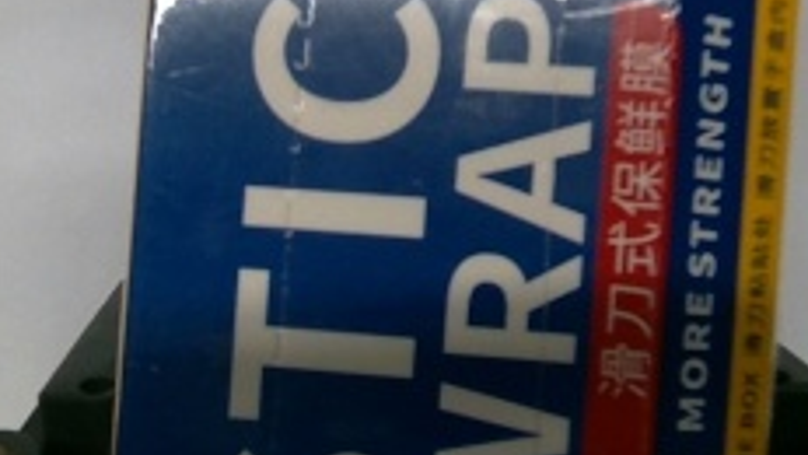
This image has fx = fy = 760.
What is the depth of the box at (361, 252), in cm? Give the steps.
True size ≈ 4.7 cm
Endpoints: (133, 237), (779, 280)
Size in the image = √((779 - 133)² + (280 - 237)²) = 647 px
Depth = focal length · true size / size in the image = 760 · 4.7 / 647 = 5.5 cm
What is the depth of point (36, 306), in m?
0.114
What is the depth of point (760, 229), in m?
0.054
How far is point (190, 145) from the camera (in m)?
0.055
